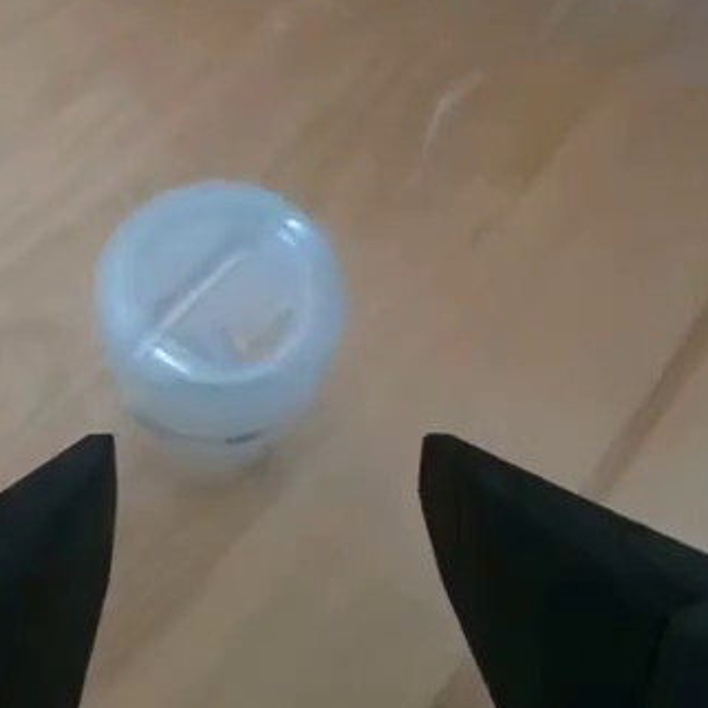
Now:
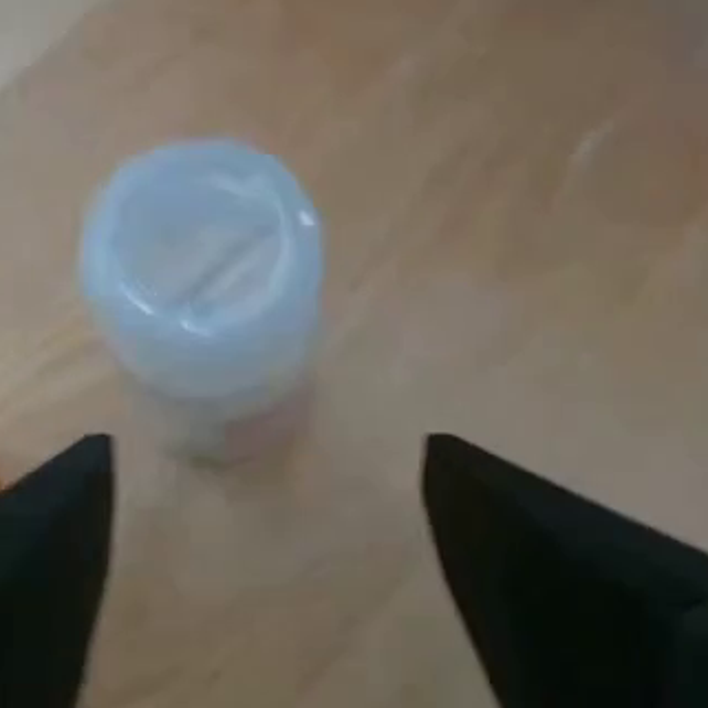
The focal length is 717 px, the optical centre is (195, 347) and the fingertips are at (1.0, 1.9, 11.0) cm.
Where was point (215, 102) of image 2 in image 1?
[98, 56]
